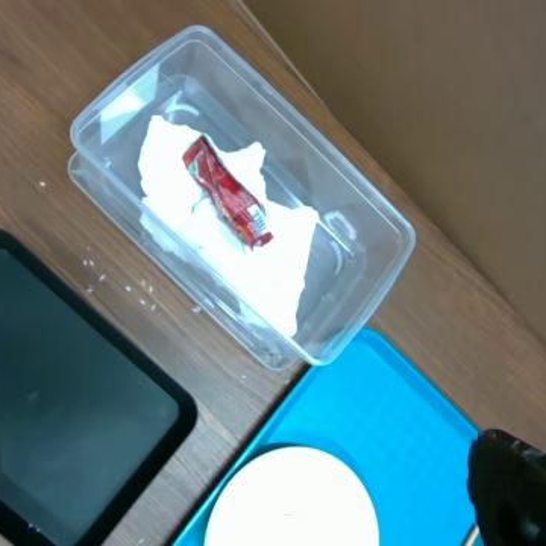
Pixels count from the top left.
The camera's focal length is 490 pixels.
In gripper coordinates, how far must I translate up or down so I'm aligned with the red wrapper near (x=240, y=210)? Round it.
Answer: You'd move 10 cm down.
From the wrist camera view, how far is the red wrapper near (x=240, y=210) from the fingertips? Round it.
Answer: The gap is 45 cm.
